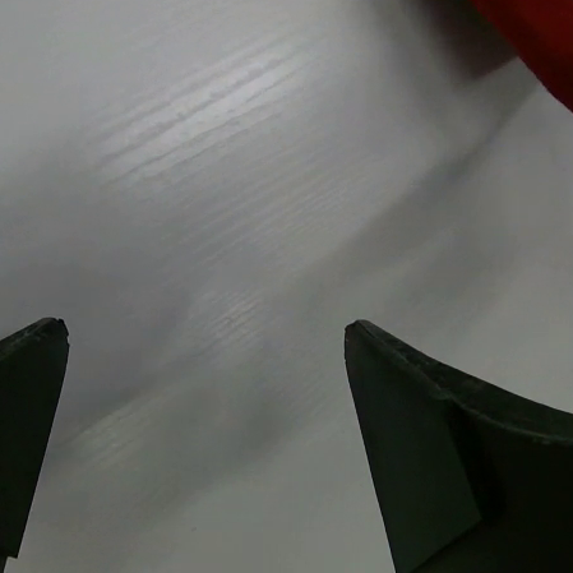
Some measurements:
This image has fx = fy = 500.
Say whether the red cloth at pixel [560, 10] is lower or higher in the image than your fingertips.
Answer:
Higher
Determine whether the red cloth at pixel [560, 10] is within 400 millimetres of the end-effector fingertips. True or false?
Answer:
True
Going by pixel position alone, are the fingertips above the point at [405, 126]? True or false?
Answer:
False
